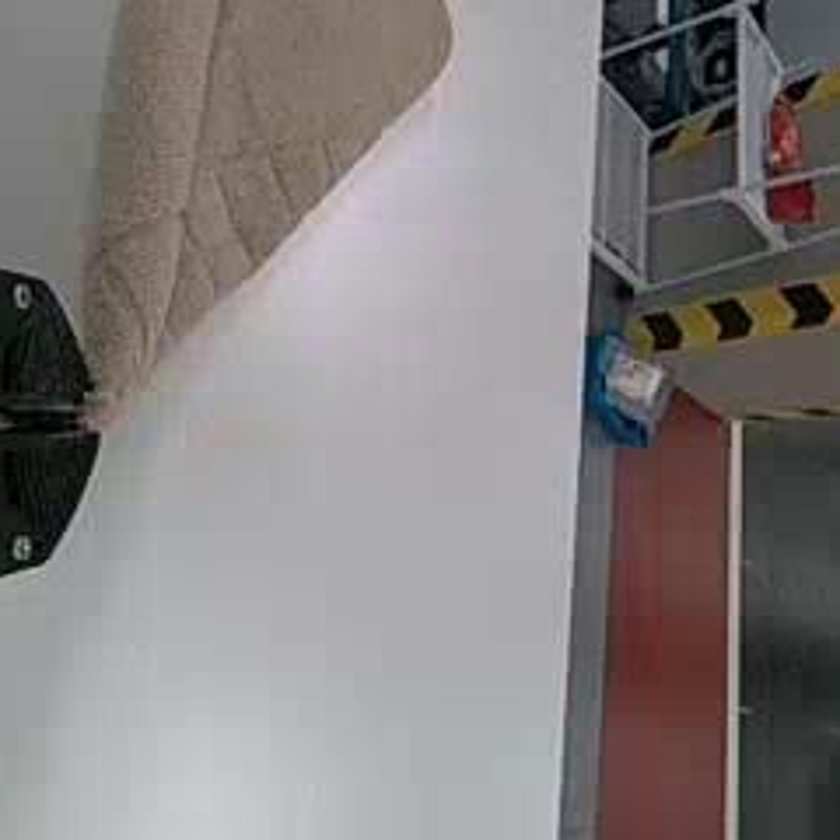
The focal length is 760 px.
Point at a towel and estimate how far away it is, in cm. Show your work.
Position in the image: (246, 159)
Endpoints: (112, 50), (295, 222)
Span in the image = sqrt((295 - 112)^2 + (222 - 50)^2) = 251 px
True span ≈ 9.8 cm
Distance from the camera = focal length * true span / span in the image = 760 * 9.8 / 251 = 29.7 cm
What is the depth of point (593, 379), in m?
2.011
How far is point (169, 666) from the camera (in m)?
0.278
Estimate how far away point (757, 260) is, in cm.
202.3
